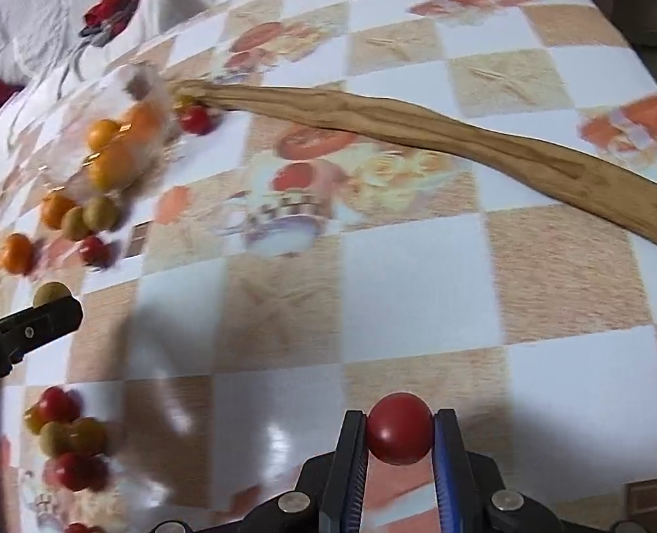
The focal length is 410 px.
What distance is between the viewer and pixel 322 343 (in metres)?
0.174

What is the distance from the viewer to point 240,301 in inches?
7.87

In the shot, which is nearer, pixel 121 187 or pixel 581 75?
pixel 581 75

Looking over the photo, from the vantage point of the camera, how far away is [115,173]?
263 millimetres

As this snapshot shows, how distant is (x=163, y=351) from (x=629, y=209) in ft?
0.779

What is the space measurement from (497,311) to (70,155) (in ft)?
1.180

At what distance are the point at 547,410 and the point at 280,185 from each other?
0.176 meters

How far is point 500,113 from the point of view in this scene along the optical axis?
0.200 meters

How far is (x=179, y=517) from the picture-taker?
160 mm

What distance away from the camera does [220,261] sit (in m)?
0.217

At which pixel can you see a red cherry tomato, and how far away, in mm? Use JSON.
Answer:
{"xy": [400, 425], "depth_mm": 98}

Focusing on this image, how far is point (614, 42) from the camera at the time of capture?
0.198 m

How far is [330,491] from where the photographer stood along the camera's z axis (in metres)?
0.071

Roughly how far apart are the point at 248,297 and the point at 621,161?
0.651 ft

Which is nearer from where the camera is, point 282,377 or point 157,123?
point 282,377

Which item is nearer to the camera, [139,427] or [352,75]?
[139,427]

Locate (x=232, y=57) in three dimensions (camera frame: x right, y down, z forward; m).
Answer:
(-0.092, -0.189, 0.330)

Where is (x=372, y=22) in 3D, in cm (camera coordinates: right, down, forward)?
(2.6, -19.5, 28.3)
